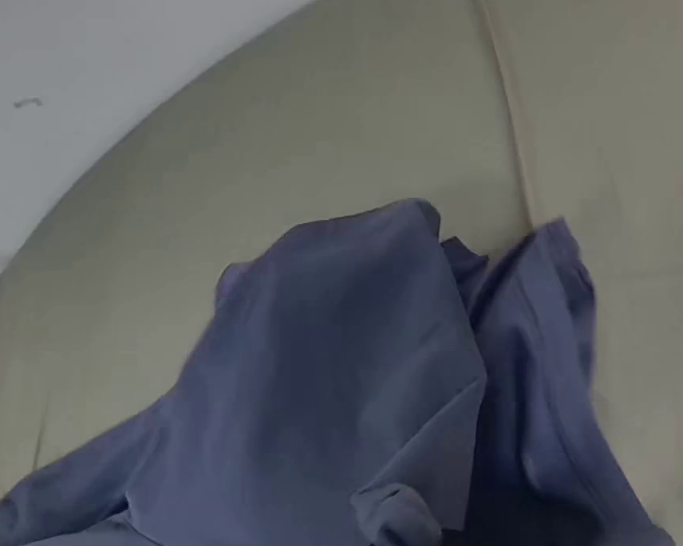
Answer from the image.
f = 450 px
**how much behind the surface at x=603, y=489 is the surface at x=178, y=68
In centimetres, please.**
The surface at x=178, y=68 is farther by 48.8 centimetres.

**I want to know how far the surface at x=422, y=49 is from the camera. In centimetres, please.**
The camera is 36.0 centimetres from the surface at x=422, y=49.

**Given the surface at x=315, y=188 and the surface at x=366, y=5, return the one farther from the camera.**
the surface at x=366, y=5

